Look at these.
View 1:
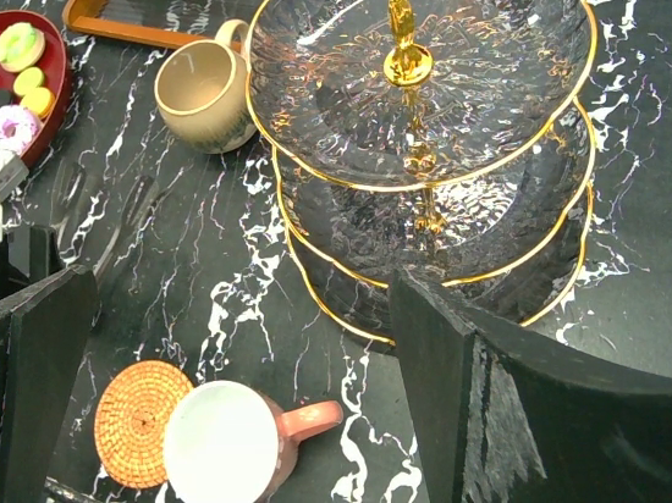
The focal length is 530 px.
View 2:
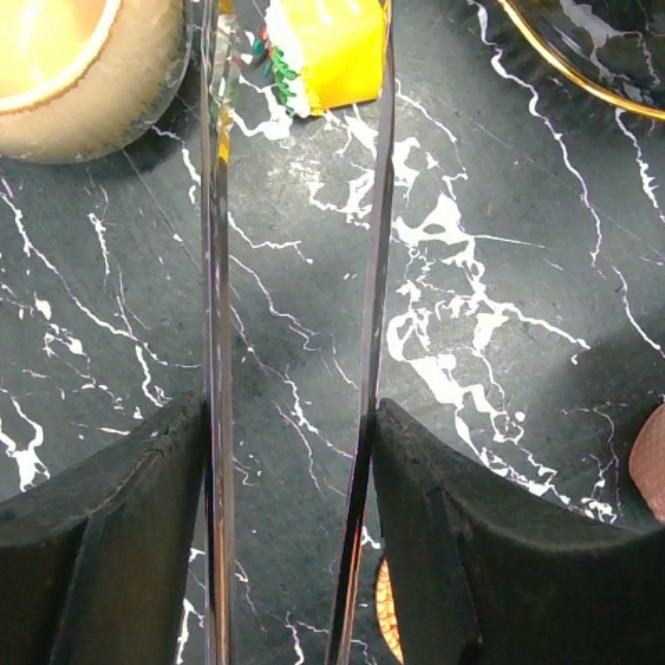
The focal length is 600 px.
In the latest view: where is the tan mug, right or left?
Left

